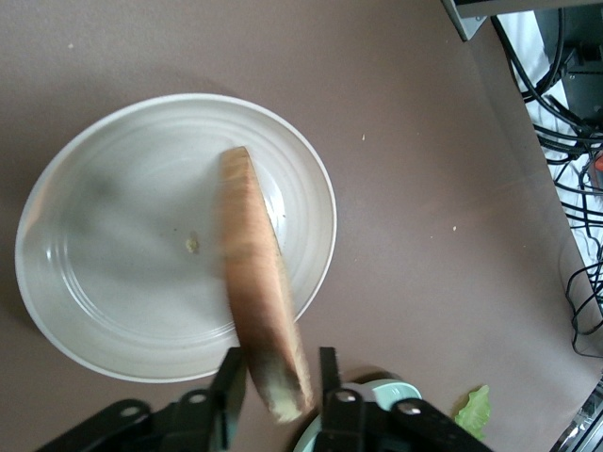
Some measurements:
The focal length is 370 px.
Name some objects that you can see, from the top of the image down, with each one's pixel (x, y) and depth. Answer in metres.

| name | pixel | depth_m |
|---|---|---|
| white plate | [118, 264] | 0.230 |
| white plate | [387, 392] | 0.448 |
| green lettuce leaf | [472, 417] | 0.642 |

